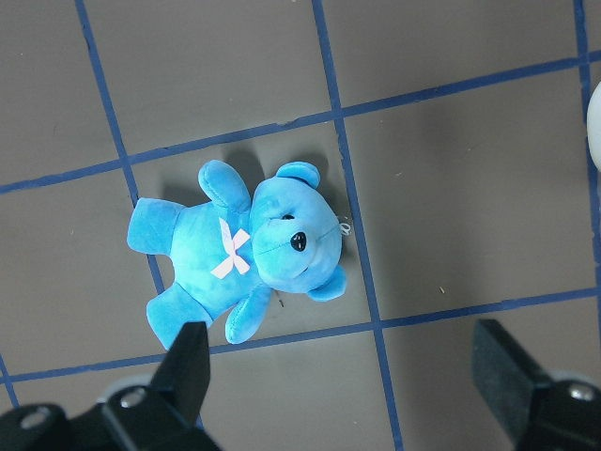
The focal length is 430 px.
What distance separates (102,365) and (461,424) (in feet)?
1.385

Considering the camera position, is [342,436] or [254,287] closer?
[254,287]

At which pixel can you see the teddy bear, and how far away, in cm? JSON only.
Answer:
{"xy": [243, 253], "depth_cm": 42.0}

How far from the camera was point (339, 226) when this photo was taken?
43.9 cm

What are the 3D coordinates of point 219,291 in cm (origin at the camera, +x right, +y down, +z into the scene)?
(-8.4, 6.6, 42.8)

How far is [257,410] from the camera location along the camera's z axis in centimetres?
50.7

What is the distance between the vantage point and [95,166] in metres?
0.482

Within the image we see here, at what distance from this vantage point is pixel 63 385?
529 millimetres

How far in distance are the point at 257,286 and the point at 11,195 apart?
1.020 ft

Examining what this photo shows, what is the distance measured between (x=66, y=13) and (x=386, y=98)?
0.350 meters

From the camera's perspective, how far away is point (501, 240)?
0.448m

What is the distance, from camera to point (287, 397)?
50.0 centimetres

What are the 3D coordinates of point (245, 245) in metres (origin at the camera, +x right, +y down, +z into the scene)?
(-0.057, 0.020, 0.419)

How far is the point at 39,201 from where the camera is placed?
495mm

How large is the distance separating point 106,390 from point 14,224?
22.5cm

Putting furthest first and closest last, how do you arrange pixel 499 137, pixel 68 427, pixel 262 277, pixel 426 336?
pixel 426 336 > pixel 499 137 > pixel 262 277 > pixel 68 427

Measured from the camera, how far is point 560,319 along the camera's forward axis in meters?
0.454
